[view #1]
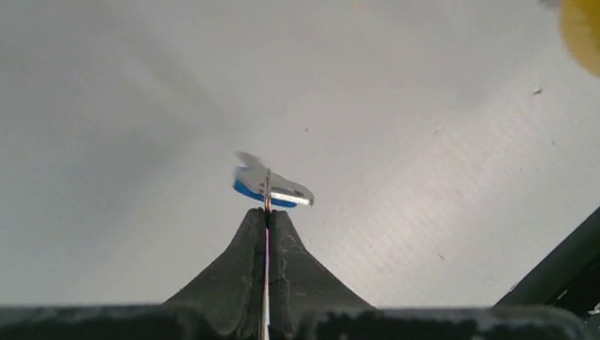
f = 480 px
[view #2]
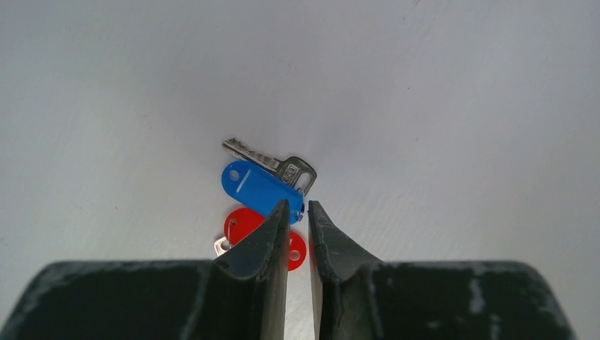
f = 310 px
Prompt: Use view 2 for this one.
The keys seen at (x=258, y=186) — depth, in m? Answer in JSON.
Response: {"result_m": 0.163}

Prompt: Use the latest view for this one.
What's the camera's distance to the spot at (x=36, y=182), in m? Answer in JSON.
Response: {"result_m": 0.163}

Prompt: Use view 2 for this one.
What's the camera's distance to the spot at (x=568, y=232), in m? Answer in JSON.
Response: {"result_m": 0.179}

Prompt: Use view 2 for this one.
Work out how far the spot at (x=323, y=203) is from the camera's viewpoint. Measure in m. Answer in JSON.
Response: {"result_m": 0.171}

